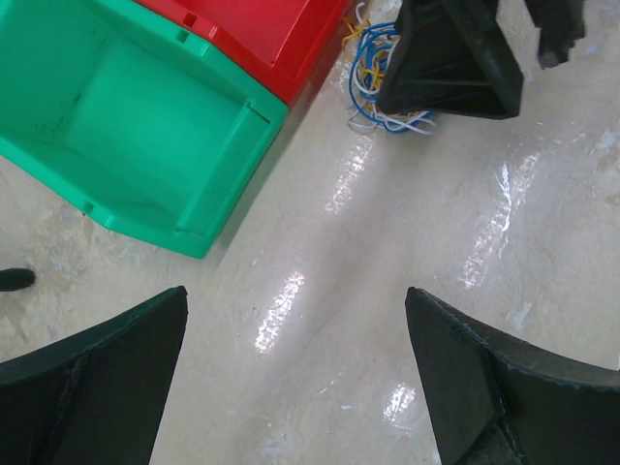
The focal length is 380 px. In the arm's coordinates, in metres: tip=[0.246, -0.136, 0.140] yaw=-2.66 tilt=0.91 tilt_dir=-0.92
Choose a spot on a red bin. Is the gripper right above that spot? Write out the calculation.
Red bin: pixel (274, 26)
Where the gripper would land: (339, 278)
Offset right in the picture ~ -0.047 m
Offset up in the picture ~ 0.188 m
Picture right, in the arm's axes = (cos(yaw), sin(yaw)) = (cos(-2.66), sin(-2.66)) = (-0.886, -0.463)
Picture up, in the arm's axes = (-sin(yaw), cos(yaw)) = (0.463, -0.886)
Move = offset right * picture right + offset up * picture up = -0.047 * (-0.886, -0.463) + 0.188 * (0.463, -0.886) = (0.129, -0.145) m
Target = tip + move = (0.246, -0.136) + (0.129, -0.145) = (0.375, -0.281) m
Length of the move = sqrt(0.129**2 + (-0.145)**2) = 0.194 m
Lined up (within 0.02 m)? 0.194 >= 0.02, so no
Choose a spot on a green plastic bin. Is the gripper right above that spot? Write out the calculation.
Green plastic bin: pixel (126, 111)
Where the gripper would land: (339, 278)
Offset right in the picture ~ -0.169 m
Offset up in the picture ~ 0.131 m
Picture right, in the arm's axes = (cos(yaw), sin(yaw)) = (cos(-2.66), sin(-2.66)) = (-0.886, -0.463)
Picture up, in the arm's axes = (-sin(yaw), cos(yaw)) = (0.463, -0.886)
Move = offset right * picture right + offset up * picture up = -0.169 * (-0.886, -0.463) + 0.131 * (0.463, -0.886) = (0.210, -0.038) m
Target = tip + move = (0.246, -0.136) + (0.210, -0.038) = (0.456, -0.174) m
Length of the move = sqrt(0.210**2 + (-0.038)**2) = 0.213 m
Lined up (within 0.02 m)? 0.213 >= 0.02, so no
